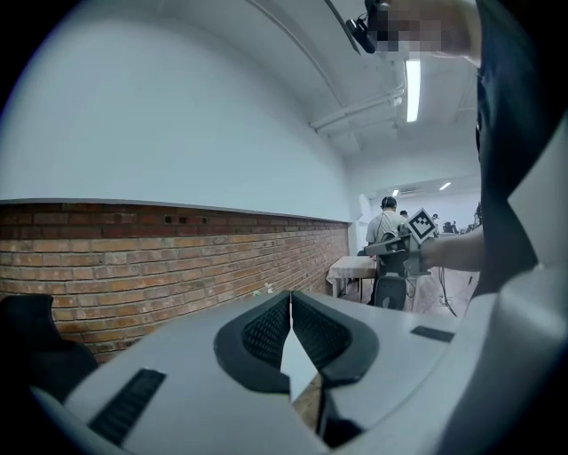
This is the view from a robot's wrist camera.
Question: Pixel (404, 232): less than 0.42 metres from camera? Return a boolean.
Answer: true

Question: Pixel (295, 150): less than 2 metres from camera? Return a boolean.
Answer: true

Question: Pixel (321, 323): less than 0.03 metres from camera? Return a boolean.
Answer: false

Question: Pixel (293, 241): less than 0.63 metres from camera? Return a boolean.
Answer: false

